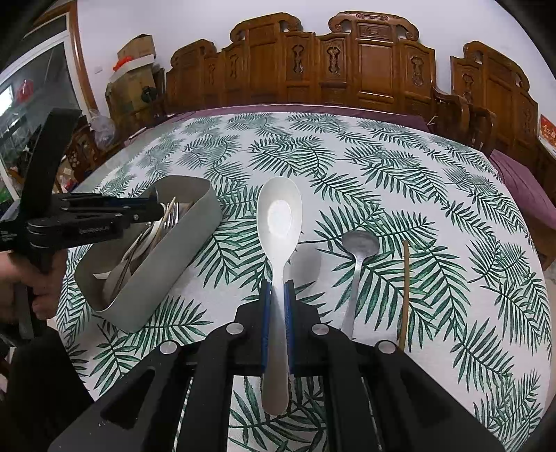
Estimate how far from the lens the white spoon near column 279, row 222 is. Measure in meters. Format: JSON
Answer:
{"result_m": 0.151}
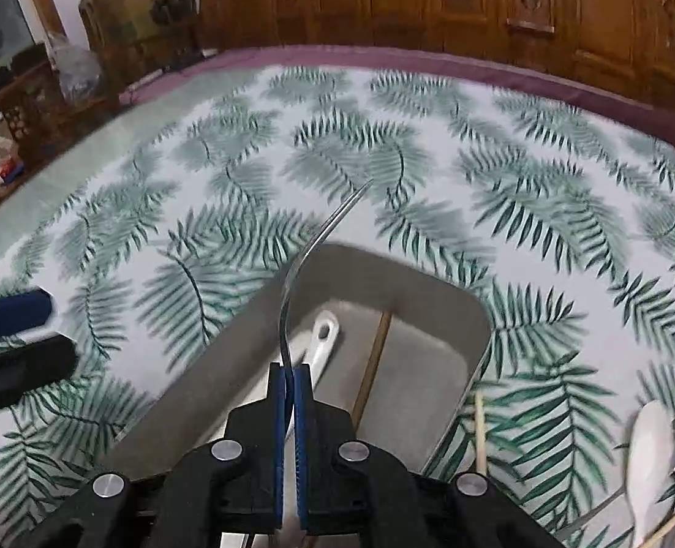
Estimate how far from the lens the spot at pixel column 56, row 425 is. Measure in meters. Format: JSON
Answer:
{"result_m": 0.205}
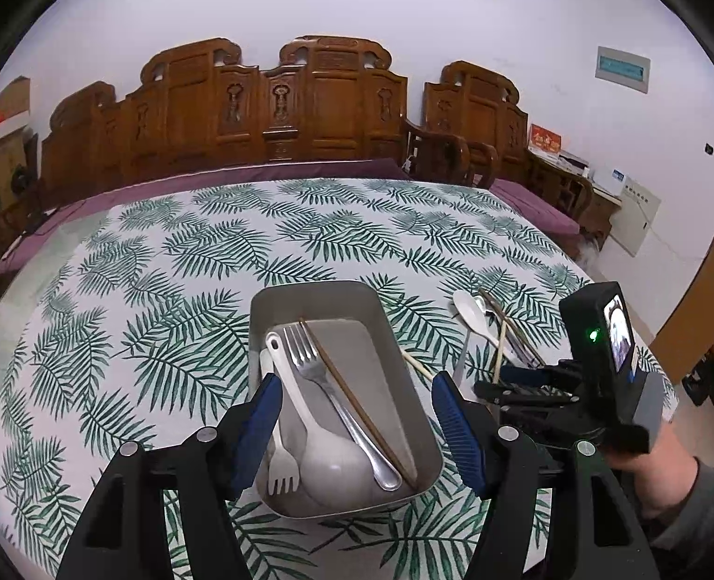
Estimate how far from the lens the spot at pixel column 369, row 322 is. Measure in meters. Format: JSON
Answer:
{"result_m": 0.307}
